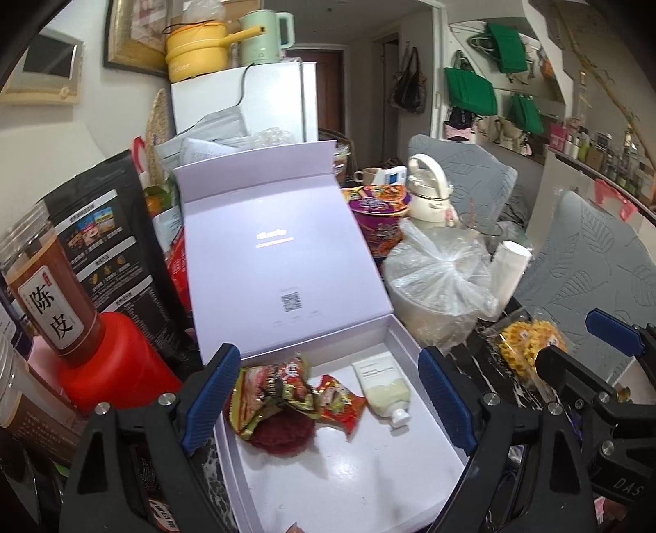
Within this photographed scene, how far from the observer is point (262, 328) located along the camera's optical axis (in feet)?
0.852

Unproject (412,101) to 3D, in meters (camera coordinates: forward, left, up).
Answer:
(1.627, -0.711, 1.456)

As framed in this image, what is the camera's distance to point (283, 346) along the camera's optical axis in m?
0.258

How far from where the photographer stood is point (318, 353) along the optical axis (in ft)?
0.933

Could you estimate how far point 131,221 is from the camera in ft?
0.653

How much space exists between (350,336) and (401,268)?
103 mm

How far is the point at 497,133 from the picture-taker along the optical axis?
1.610 meters

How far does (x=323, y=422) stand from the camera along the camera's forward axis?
0.242 metres

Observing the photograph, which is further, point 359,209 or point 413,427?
point 359,209

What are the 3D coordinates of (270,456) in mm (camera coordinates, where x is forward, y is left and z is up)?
(209, 59, -186)

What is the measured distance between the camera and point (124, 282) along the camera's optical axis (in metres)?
0.204

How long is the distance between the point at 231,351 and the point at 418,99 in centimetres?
224.3

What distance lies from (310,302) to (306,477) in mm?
192

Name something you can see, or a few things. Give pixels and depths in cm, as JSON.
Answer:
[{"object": "pale cream tube", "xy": [383, 383], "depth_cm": 26.2}, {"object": "open lilac box", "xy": [426, 483], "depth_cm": 17.7}, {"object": "small red sachet", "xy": [340, 404], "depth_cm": 23.1}, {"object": "crumpled snack packet", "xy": [271, 389], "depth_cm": 18.3}]

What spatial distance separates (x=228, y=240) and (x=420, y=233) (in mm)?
253

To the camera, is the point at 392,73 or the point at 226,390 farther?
the point at 392,73

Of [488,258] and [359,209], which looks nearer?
[488,258]

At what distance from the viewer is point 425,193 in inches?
16.64
